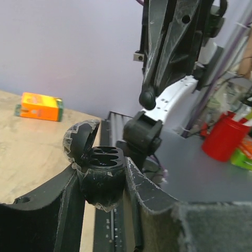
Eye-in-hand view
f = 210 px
Could you tell me the width of the small dark rounded earbud at (x=147, y=98)?
-> 0.015m.
The black charging case at (x=100, y=168) — depth?
(1) 0.377m
(2) 0.108m
(3) 0.202m
(4) 0.702m
-> 2
